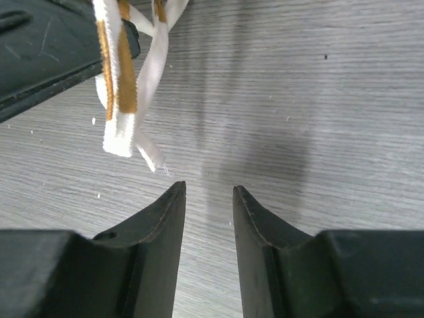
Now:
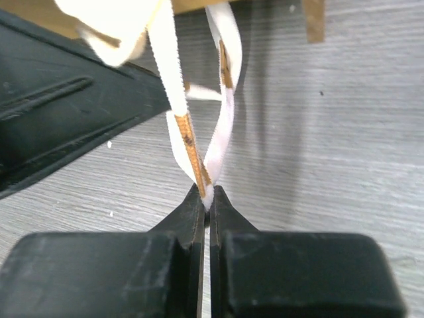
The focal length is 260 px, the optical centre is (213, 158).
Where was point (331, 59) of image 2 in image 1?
[338, 15]
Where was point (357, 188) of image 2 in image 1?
[363, 165]
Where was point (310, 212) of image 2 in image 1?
[310, 192]
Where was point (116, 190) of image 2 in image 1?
[101, 170]
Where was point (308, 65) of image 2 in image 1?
[310, 24]
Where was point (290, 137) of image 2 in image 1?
[289, 108]
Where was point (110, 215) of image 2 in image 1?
[95, 197]
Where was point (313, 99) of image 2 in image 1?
[316, 64]
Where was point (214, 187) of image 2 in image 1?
moved
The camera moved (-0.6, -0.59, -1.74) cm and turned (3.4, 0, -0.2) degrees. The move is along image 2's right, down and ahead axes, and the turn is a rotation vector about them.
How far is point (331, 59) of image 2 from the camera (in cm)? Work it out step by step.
Match in image 1: (338, 15)
Lens distortion: small
Corrected for the turn = (338, 15) rotated by (-3.4, 0, 0.2) degrees = (335, 35)
Parallax in y = 35 - 59 = -24 px
Pixels from centre = 35 - 158 = -123 px
Depth = (focal length * move down - pixels from centre * move ahead) / parallax = (260 * (-0.59) - (-123) * (-1.74)) / (-24) = (-153.4 - 214.02) / (-24) = -367.42 / (-24) = 15.3 cm
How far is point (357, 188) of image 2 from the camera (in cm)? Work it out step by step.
Match in image 1: (363, 165)
Lens distortion: small
Corrected for the turn = (363, 165) rotated by (-3.4, 0, 0.2) degrees = (363, 181)
Parallax in y = 181 - 188 = -7 px, too small to triangulate
Estimated depth ≈ 15.2 cm
